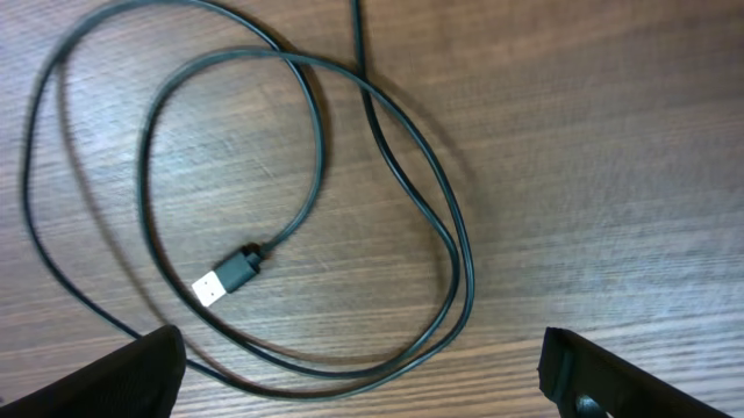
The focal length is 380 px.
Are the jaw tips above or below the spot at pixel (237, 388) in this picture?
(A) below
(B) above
B
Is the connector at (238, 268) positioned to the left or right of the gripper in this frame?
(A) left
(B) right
A
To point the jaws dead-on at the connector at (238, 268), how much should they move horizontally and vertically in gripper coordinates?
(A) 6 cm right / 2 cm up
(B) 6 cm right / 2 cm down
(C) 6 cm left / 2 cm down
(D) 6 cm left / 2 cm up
C
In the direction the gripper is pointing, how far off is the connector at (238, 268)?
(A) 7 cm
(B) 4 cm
A
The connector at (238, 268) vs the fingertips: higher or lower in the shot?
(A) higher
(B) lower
A
